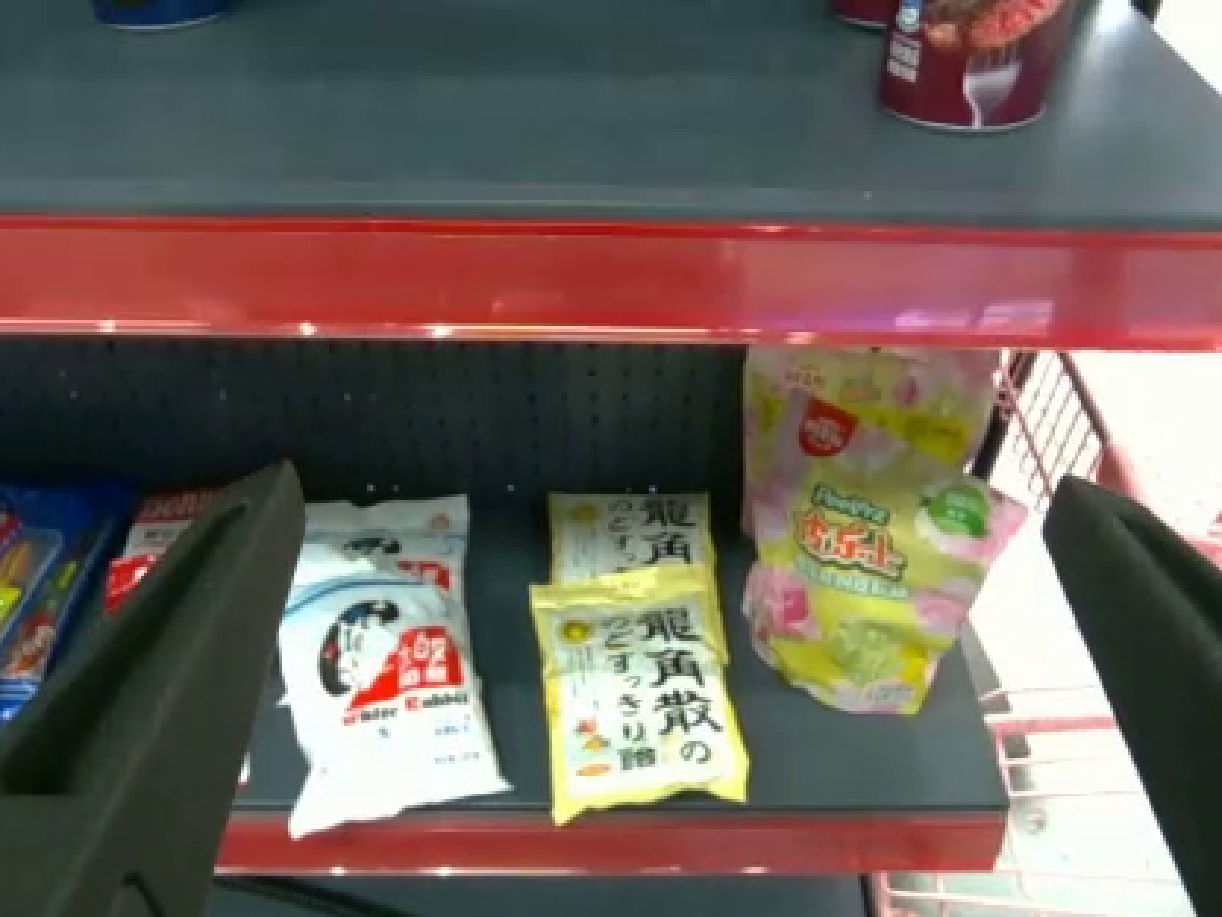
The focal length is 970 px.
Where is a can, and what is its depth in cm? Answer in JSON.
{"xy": [973, 48], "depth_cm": 34.6}
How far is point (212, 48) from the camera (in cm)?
44.1
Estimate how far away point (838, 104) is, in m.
0.385
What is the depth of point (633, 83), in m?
0.402
